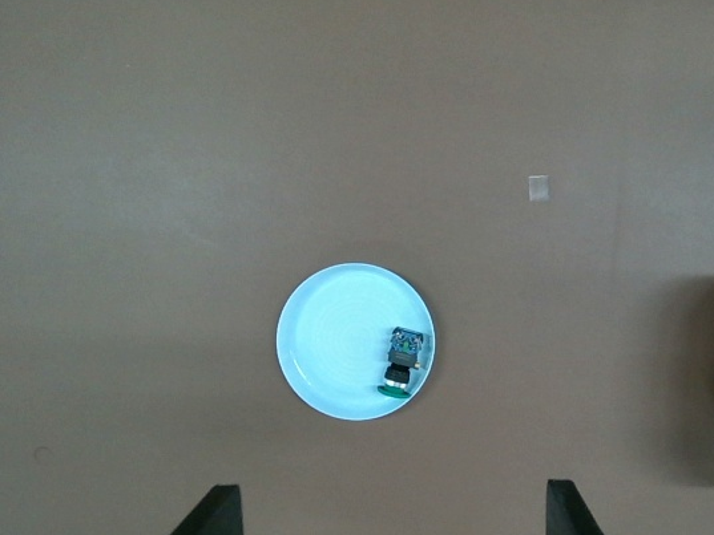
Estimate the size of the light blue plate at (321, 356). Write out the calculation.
Physical size ≈ 18.5 cm
Edges: (275, 341), (435, 341)
Size in pixels = 435 − 275 = 160 px
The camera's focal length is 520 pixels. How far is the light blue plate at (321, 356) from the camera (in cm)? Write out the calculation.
Depth = focal length × physical size / size in pixels = 520 × 18.5 / 160 = 60.1 cm
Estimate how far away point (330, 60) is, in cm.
59.4
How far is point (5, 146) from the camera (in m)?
0.60
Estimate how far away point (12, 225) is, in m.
0.61
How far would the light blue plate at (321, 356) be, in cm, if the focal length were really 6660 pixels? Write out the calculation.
Depth = focal length × physical size / size in pixels = 6660 × 18.5 / 160 = 770.1 cm
